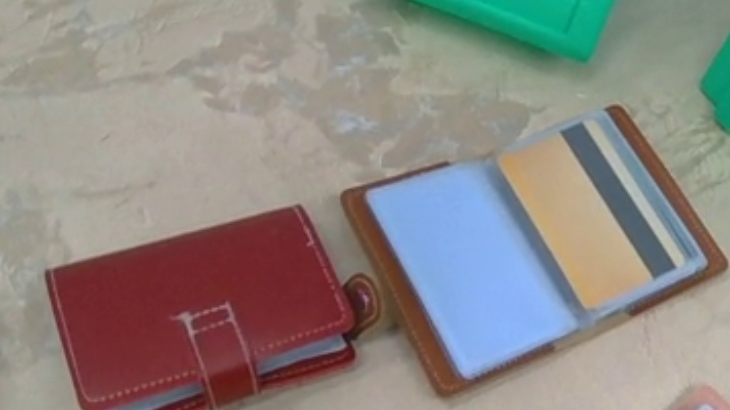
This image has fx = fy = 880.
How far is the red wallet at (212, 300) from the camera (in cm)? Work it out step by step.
Actual size ≈ 7.2 cm
Edge pixels: (193, 233), (241, 400)
Apparent size = √((241 − 193)² + (400 − 233)²) = 174 px
Distance = focal length × actual size ÷ apparent size = 880 × 7.2 ÷ 174 = 36.4 cm
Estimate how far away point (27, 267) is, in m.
0.362
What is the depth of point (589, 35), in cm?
42.4
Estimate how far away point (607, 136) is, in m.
0.424
